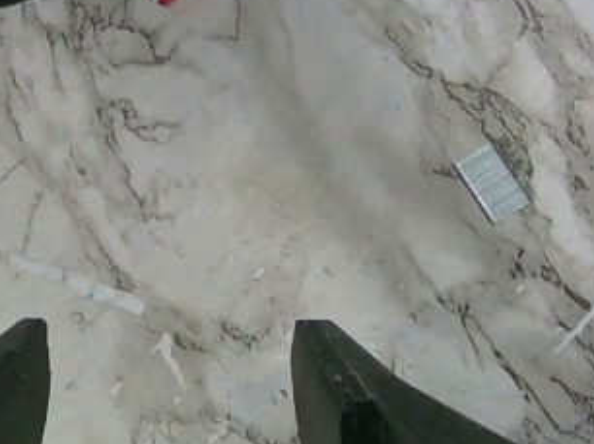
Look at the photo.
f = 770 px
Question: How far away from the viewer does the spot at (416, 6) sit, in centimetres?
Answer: 23.9 centimetres

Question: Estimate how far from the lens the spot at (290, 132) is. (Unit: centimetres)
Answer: 25.1 centimetres

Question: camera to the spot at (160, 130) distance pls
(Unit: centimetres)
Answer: 26.7 centimetres

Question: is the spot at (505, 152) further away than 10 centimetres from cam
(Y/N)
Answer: Y

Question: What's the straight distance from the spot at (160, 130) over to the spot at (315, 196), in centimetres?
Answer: 6.2 centimetres

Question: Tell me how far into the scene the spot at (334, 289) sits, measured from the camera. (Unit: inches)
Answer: 9.6 inches

